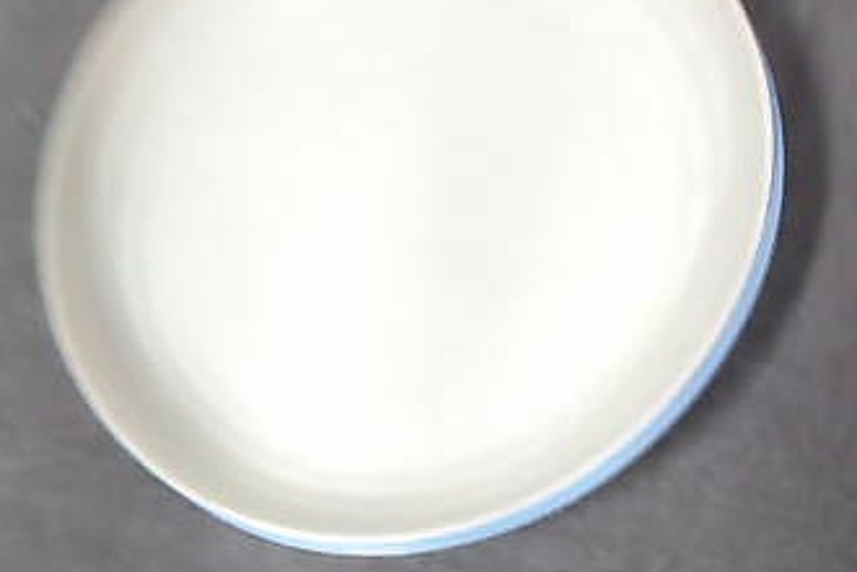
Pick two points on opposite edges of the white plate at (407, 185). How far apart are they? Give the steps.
True span: about 21.2 cm
Opposite edges: (37, 200), (780, 200)
Apparent span = 780 - 37 = 743 px
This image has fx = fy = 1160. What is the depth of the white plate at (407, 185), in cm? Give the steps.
Depth = focal length * true span / apparent span = 1160 * 21.2 / 743 = 33.1 cm
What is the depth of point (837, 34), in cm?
31.1
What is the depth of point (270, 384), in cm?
33.9
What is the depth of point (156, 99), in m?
0.370
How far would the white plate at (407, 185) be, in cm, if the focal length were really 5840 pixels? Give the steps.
Depth = focal length * true span / apparent span = 5840 * 21.2 / 743 = 166.6 cm
